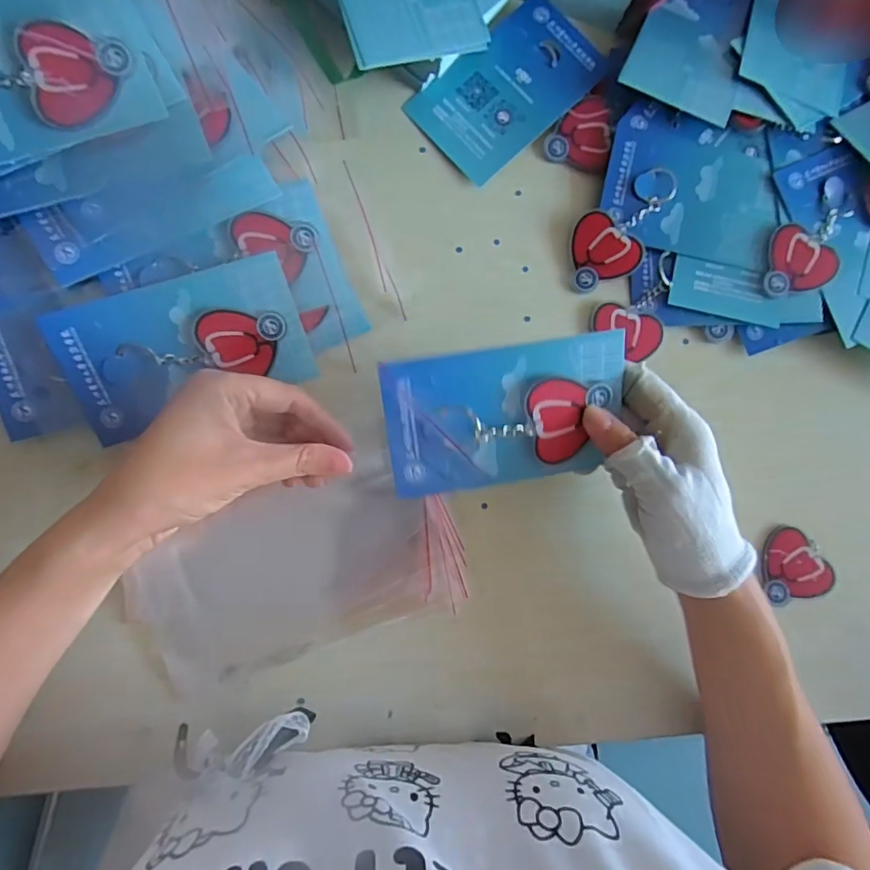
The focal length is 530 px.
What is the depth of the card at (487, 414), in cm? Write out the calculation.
Edge pixels: (385, 431), (622, 399)
Actual size ≈ 13.1 cm
Size in the image = √((622 − 385)² + (431 − 399)²) = 239 px
Depth = focal length × actual size ÷ size in the image = 530 × 13.1 ÷ 239 = 29.1 cm
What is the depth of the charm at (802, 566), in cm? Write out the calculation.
Edge pixels: (782, 525), (782, 606)
Actual size ≈ 5.7 cm
Size in the image = 606 − 525 = 81 px
Depth = focal length × actual size ÷ size in the image = 530 × 5.7 ÷ 81 = 37.3 cm
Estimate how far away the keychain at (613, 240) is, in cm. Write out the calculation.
Edge pixels: (571, 260), (676, 191)
Actual size ≈ 8.8 cm
Size in the image = √((676 − 571)² + (260 − 191)²) = 126 px
Depth = focal length × actual size ÷ size in the image = 530 × 8.8 ÷ 126 = 37.0 cm
